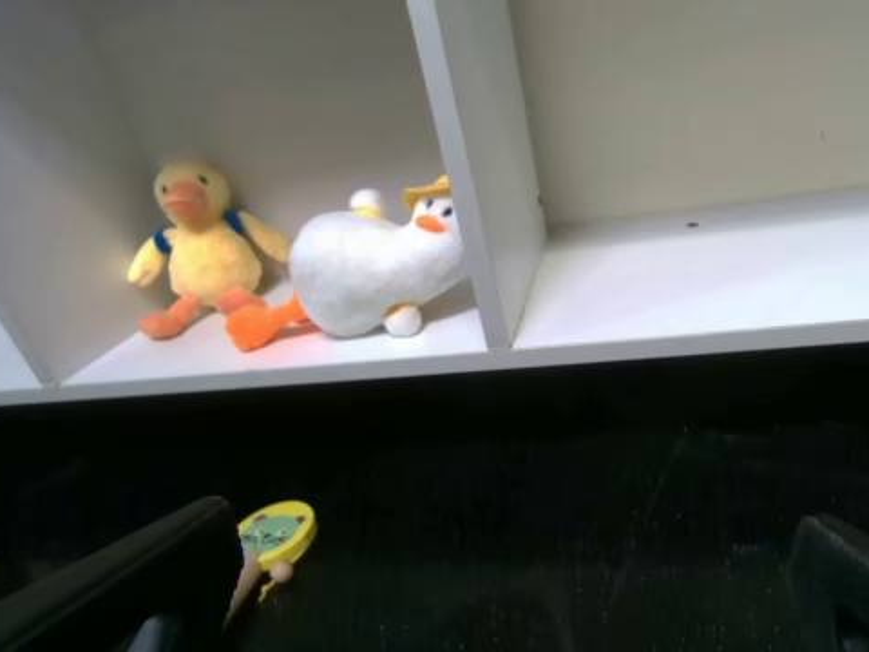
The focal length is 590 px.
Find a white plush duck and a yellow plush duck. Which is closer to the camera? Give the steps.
White plush duck: pixel (373, 268), depth ≈ 34.1 cm
Yellow plush duck: pixel (218, 270), depth ≈ 44.1 cm
Comparison: 34.1 < 44.1
Closer to the camera: white plush duck
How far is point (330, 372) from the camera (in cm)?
35.0
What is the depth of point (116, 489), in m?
0.430
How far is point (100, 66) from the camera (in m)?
0.442
